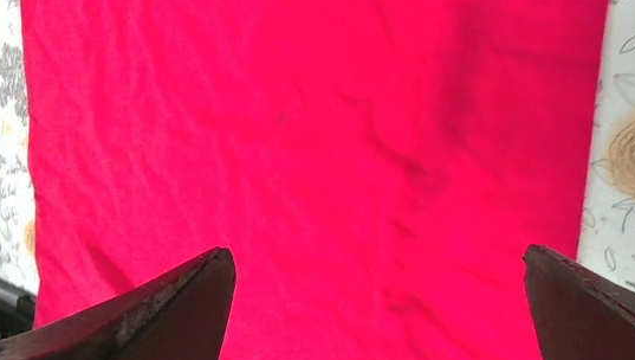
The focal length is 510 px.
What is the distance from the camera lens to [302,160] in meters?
0.340

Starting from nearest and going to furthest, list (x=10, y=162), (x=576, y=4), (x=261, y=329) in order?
(x=576, y=4) → (x=261, y=329) → (x=10, y=162)

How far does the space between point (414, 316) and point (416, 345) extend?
0.73 inches

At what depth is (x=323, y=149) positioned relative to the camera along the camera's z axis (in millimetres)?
331

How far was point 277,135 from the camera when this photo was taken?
347mm

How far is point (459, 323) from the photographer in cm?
29.8

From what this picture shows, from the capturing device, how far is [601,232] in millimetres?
254

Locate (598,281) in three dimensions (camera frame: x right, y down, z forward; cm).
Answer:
(6.1, 2.2, 10.3)

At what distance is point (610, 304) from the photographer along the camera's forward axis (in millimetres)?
89

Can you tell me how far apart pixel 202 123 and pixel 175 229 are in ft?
0.283

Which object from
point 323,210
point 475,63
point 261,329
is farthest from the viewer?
point 261,329

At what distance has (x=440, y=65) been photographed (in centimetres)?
28.7

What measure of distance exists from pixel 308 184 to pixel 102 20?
216mm

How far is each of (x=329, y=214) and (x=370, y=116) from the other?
7.0 cm

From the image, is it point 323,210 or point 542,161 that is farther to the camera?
point 323,210

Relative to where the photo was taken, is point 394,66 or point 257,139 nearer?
point 394,66

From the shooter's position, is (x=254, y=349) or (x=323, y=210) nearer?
(x=323, y=210)

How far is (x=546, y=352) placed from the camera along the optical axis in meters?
0.123

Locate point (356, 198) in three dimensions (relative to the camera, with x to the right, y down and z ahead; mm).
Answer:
(25, 12, 323)

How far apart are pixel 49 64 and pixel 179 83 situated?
14.3 centimetres

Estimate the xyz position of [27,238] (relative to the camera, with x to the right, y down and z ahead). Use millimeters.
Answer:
(-267, 55, 508)

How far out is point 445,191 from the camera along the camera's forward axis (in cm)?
29.4

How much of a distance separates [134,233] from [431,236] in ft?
0.816
